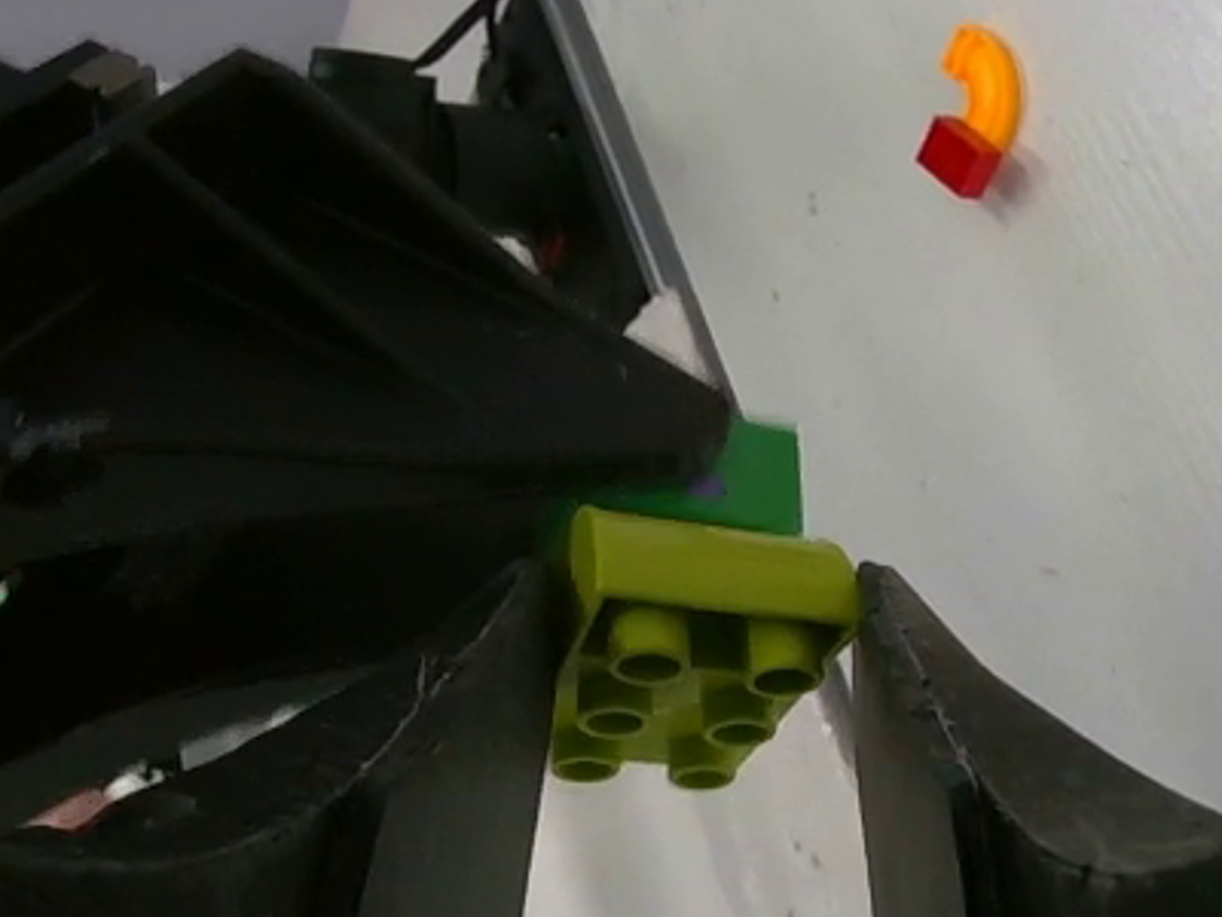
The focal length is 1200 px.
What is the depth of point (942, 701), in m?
0.10
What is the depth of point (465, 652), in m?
0.11
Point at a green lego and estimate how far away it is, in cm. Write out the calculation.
Location: (713, 628)
Opposite edges: (572, 643), (825, 665)
Apparent size = sqrt((825 - 572)**2 + (665 - 643)**2) = 254 px
True size ~ 2.9 cm
Distance = focal length * true size / apparent size = 1200 * 2.9 / 254 = 13.7 cm
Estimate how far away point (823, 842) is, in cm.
45.2
